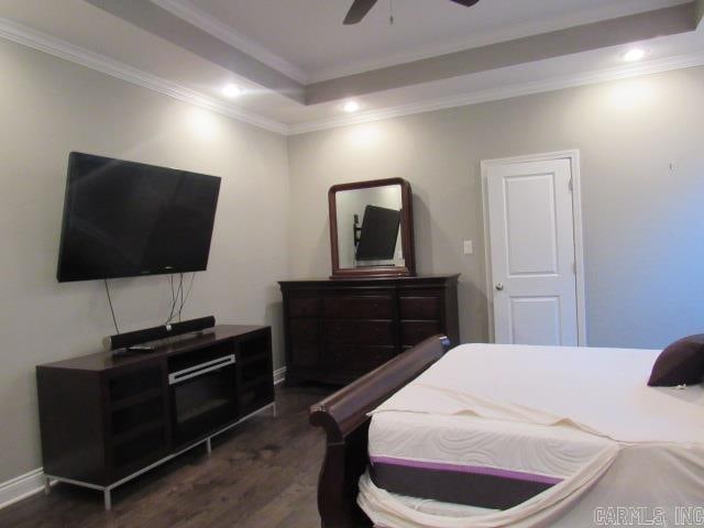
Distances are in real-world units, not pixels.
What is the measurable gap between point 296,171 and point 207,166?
1.25m

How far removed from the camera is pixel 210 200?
3.56 meters

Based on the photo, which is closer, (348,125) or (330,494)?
(330,494)

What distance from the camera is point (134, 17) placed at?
2.75 m

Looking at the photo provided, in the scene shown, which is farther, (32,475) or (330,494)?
(32,475)

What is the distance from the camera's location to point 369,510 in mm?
1627

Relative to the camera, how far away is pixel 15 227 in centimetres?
263

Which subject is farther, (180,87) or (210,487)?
(180,87)

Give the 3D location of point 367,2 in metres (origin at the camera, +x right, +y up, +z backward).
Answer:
(0.08, 1.27, -2.31)

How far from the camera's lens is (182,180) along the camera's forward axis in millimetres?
3277

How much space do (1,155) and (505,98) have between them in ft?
12.2

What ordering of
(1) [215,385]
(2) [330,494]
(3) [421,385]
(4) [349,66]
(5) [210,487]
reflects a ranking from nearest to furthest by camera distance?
(2) [330,494]
(3) [421,385]
(5) [210,487]
(1) [215,385]
(4) [349,66]

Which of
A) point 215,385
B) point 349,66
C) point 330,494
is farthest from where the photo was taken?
point 349,66

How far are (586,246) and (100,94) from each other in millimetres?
3823

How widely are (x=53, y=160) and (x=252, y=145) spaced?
1.96 metres

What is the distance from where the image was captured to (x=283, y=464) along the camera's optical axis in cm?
288

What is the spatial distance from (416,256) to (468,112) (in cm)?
139

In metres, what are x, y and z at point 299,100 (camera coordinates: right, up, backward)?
(-0.48, 1.49, -4.34)

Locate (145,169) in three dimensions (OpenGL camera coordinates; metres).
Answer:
(-1.31, 0.60, -3.01)

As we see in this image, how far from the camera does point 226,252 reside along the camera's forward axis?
4.14 meters

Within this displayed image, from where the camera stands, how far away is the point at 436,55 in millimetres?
3926

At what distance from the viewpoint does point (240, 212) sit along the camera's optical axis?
14.2ft

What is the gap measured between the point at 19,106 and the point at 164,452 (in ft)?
7.02
